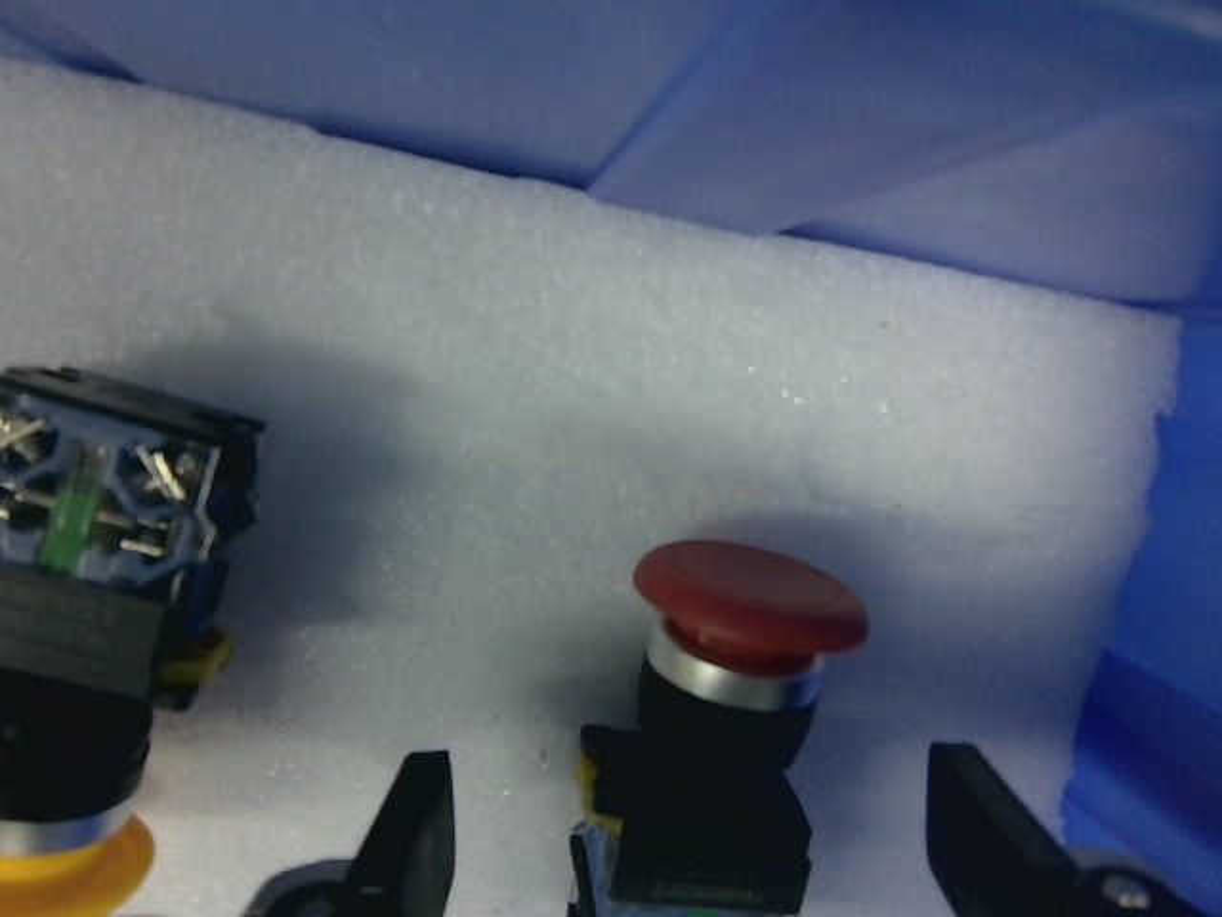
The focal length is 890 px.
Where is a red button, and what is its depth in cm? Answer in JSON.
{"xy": [753, 610], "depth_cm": 13.9}
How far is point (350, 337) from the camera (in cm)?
15.0
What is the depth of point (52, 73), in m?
0.137
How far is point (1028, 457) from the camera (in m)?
0.172
